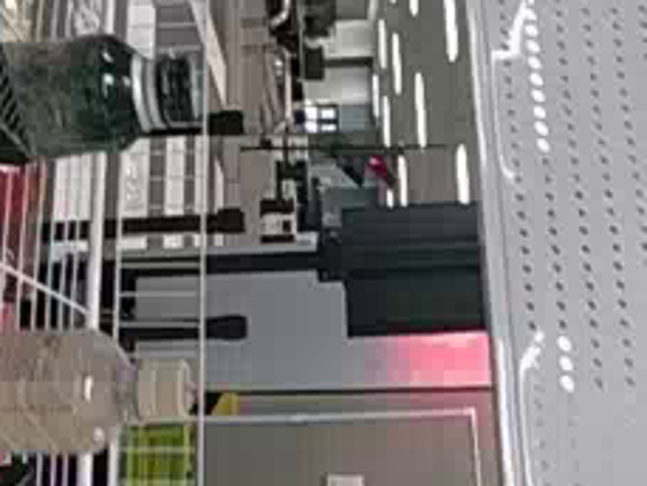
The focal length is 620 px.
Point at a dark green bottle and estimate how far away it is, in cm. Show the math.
Position in the image: (103, 97)
Edge pixels: (102, 39), (111, 149)
Size in the image = sqrt((111 - 102)^2 + (149 - 39)^2) = 110 px
Real size: about 5.8 cm
Depth = focal length * real size / size in the image = 620 * 5.8 / 110 = 32.7 cm
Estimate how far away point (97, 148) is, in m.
0.353
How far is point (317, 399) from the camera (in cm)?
215.6
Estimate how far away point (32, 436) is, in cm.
29.2
